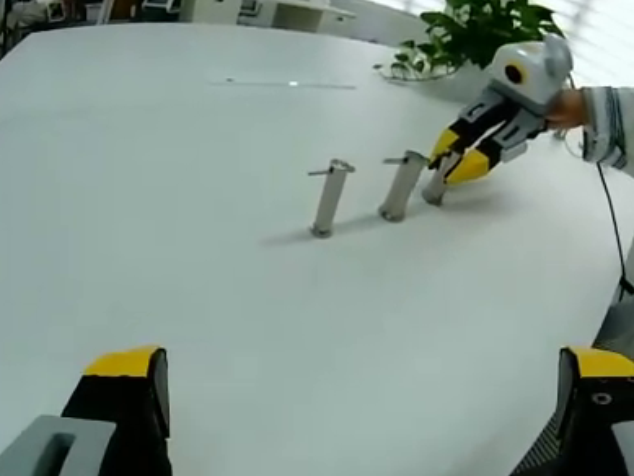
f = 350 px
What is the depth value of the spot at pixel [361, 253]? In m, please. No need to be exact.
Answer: 0.27 meters
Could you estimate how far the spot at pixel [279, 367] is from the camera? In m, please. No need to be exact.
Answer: 0.18 meters
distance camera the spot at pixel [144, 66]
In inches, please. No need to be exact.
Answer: 20 inches
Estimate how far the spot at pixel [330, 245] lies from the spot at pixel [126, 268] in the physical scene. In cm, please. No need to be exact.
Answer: 15 centimeters
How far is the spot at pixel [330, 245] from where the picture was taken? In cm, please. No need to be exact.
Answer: 27 centimeters
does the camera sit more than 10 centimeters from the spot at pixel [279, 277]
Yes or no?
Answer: yes
